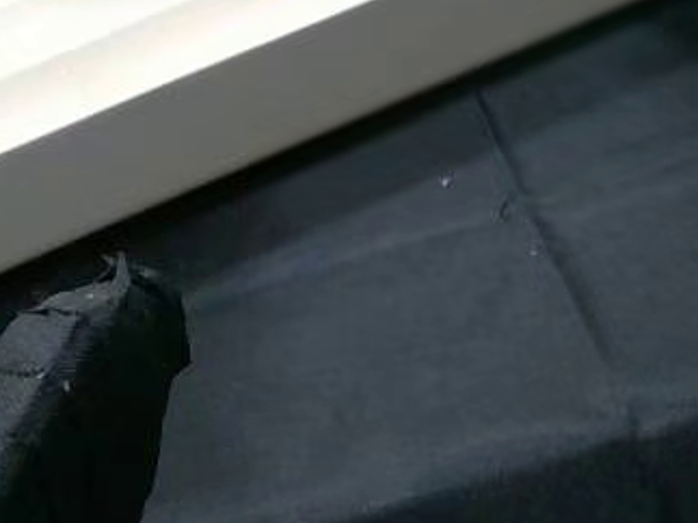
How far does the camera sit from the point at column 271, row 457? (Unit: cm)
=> 15.5
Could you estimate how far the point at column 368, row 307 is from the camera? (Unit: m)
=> 0.174
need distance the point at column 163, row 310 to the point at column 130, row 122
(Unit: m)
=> 0.115
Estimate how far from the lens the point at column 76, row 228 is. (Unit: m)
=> 0.214
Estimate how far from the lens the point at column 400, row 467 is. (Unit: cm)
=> 14.5
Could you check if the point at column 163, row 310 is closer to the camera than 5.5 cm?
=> no
